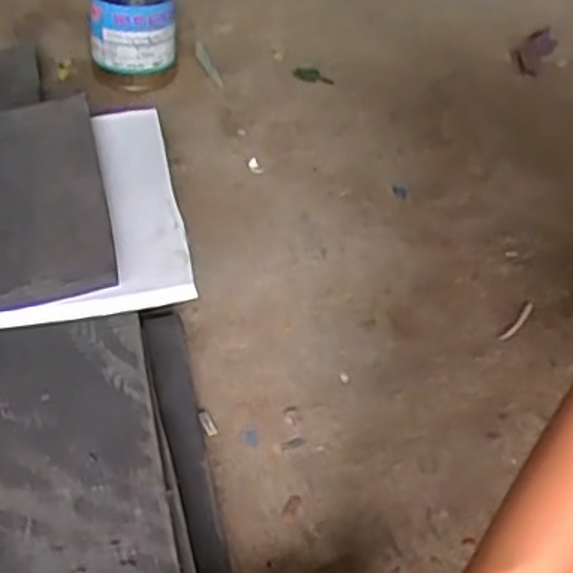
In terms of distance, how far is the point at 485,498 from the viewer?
22.40 inches

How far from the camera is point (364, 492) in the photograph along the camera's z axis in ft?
1.89

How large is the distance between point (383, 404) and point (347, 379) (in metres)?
0.04

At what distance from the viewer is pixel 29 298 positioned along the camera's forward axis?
541 mm

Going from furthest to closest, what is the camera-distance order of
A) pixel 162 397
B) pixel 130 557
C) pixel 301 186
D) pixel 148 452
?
pixel 301 186
pixel 162 397
pixel 148 452
pixel 130 557

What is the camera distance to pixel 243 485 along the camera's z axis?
57.5 cm

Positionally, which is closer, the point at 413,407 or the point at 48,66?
the point at 413,407

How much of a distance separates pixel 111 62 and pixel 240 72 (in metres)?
0.17

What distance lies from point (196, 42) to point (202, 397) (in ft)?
2.57

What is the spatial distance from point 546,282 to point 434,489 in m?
0.26

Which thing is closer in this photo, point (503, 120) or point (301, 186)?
point (301, 186)

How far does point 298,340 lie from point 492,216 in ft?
0.91

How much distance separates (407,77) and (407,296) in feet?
1.57

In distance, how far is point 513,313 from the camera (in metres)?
0.72

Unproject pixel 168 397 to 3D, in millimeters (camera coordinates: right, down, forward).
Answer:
(-88, 82, 621)

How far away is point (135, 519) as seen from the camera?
0.49m

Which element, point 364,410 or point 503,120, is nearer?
point 364,410

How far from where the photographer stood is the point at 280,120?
1.02 meters

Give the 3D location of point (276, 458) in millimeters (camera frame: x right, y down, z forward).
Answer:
(-7, 122, 596)

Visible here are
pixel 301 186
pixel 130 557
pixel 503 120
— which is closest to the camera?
pixel 130 557

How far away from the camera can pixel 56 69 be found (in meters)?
1.09

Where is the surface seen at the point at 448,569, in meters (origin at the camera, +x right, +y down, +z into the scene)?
(0.100, 0.176, 0.525)

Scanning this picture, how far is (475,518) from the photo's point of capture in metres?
0.56
